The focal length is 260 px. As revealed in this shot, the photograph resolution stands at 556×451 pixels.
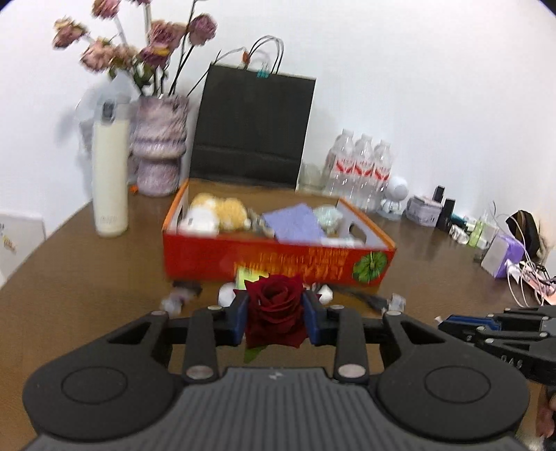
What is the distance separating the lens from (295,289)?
5.73 inches

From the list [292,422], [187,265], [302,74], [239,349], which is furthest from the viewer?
[302,74]

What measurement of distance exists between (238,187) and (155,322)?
1.427ft

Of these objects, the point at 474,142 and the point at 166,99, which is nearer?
the point at 166,99

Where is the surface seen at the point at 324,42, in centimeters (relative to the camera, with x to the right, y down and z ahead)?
(12.7, -51.2, 55.4)

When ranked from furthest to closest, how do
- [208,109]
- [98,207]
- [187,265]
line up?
1. [208,109]
2. [98,207]
3. [187,265]

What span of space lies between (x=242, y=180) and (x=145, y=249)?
29.7 cm

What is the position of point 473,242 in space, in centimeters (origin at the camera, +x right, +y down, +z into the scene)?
(65.1, 3.1, 68.4)

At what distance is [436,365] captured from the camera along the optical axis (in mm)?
54

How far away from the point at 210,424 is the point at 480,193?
1206mm

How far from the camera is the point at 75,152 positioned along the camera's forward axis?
56.8 cm

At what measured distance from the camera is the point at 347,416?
0.04 meters

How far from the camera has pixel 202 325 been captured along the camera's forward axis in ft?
0.28

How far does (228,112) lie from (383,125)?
1.496 feet

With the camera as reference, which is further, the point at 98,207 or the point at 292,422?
the point at 98,207

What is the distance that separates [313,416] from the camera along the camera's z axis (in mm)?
44

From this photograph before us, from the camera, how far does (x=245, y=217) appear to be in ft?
1.51

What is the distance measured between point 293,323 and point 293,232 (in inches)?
13.19

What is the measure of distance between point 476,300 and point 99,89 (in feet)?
3.38

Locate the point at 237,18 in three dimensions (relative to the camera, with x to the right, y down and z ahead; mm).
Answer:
(-102, -553, 493)

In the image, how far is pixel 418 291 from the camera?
0.39 metres

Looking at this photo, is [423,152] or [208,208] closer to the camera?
[208,208]

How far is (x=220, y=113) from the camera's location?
1.713ft
